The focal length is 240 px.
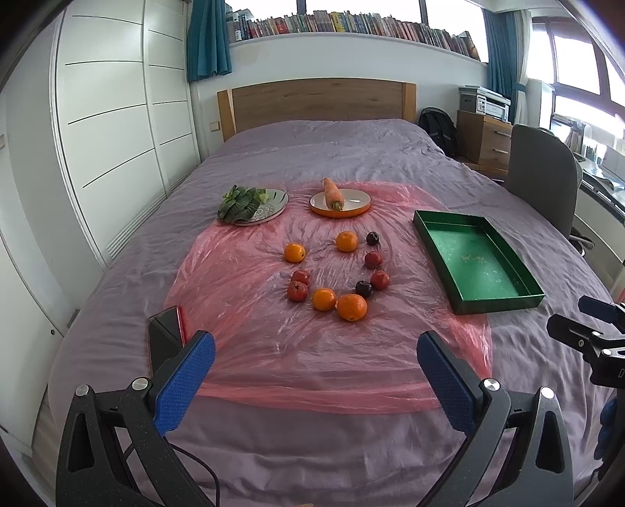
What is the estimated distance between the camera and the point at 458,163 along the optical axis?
1.072m

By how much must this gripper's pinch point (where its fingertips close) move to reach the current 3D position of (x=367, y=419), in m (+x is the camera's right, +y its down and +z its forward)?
(0.063, 0.145, 0.100)

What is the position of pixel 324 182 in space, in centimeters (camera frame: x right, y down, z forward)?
(3.4, -25.0, 70.8)

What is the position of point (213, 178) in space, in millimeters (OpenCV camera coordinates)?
(-422, -357, 901)

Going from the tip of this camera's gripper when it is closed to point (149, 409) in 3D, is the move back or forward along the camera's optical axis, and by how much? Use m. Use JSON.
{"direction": "back", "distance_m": 0.075}

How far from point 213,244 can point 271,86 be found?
1.596 metres

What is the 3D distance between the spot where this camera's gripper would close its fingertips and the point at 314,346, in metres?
0.200

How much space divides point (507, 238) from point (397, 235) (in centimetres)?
33.5

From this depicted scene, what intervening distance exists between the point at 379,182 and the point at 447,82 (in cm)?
173.5

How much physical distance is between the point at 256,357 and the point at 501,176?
7.153 feet

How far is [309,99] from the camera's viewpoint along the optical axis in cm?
150.3

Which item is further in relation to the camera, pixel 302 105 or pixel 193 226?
pixel 302 105

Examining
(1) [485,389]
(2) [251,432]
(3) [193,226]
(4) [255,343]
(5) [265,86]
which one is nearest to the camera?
(1) [485,389]

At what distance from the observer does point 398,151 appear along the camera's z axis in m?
1.139

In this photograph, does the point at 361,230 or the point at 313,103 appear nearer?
the point at 361,230

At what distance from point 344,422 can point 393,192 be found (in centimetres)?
60.8

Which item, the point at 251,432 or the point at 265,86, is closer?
the point at 251,432

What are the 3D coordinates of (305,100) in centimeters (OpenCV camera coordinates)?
(-6.1, -123.1, 150.6)

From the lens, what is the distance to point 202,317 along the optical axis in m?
0.361

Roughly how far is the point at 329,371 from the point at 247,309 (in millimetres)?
165

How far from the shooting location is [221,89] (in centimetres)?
144.0

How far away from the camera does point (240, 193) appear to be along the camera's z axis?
0.591m

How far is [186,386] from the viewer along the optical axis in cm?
7.7

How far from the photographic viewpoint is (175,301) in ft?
1.292

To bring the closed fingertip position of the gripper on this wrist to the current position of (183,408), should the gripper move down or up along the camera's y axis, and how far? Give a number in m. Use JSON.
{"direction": "down", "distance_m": 0.022}

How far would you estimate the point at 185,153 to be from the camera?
1496 millimetres

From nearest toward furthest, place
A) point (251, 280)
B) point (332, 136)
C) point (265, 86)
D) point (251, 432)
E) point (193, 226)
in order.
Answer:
point (251, 432), point (251, 280), point (193, 226), point (332, 136), point (265, 86)
